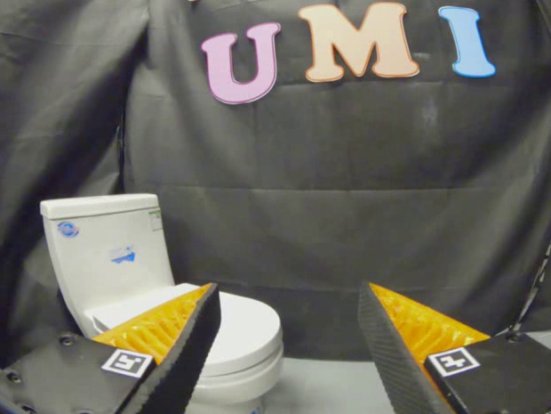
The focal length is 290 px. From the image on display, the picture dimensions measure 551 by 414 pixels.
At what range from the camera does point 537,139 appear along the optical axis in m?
0.60

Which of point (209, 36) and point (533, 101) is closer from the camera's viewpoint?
point (533, 101)

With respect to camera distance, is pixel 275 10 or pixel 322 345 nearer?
pixel 275 10

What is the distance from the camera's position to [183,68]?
2.969 feet

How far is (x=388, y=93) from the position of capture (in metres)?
0.72

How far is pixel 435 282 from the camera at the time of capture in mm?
771

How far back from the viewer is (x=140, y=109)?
0.94 m

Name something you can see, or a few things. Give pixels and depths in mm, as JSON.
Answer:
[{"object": "floor", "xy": [326, 387], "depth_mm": 733}]

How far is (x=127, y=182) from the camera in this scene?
0.98 meters

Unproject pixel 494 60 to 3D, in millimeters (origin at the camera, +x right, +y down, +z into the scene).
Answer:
(665, -493, 586)

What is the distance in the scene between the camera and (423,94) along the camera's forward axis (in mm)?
690

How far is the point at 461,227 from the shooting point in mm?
728

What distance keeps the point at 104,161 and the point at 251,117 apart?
556 millimetres

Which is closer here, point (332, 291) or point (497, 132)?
point (497, 132)

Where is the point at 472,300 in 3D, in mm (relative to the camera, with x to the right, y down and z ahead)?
(607, 362, 725)

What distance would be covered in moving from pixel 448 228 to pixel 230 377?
2.342ft

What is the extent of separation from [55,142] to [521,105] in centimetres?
143.6

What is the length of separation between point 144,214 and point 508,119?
1.12 m
